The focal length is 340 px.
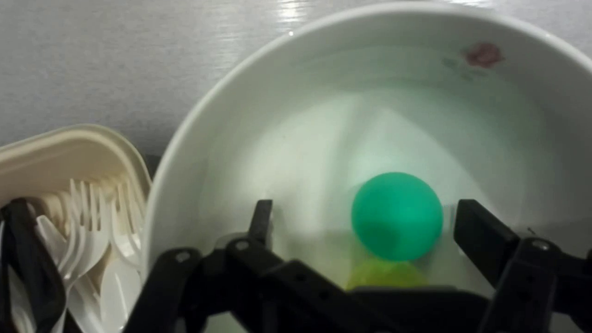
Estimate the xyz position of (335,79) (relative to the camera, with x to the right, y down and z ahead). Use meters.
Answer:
(0.015, -0.036, 0.139)

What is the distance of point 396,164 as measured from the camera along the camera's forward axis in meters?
0.167

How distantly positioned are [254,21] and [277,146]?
0.234ft

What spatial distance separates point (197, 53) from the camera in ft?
0.602

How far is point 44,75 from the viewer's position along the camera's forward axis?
19.1 centimetres

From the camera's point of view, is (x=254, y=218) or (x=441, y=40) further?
(x=254, y=218)

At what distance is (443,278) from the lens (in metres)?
0.168

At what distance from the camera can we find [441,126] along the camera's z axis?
15.2 centimetres

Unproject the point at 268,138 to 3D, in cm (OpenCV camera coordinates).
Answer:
(-1.3, -1.3, 15.5)

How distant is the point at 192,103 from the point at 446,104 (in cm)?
12.8

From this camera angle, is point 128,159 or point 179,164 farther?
point 128,159

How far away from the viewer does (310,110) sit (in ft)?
0.502

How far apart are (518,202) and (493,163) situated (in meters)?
0.020

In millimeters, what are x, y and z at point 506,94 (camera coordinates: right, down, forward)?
(76, -27, 124)

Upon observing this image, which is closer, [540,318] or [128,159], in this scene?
[540,318]

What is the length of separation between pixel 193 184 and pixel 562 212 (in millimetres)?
146

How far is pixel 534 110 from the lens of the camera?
12.1 cm

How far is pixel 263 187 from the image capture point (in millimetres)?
167

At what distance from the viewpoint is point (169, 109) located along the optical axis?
0.188 metres

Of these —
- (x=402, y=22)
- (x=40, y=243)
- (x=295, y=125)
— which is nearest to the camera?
(x=402, y=22)

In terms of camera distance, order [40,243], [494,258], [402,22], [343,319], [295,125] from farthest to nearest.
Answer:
[40,243]
[295,125]
[494,258]
[402,22]
[343,319]

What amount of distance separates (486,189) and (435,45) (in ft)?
0.254

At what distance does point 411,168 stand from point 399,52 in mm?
64
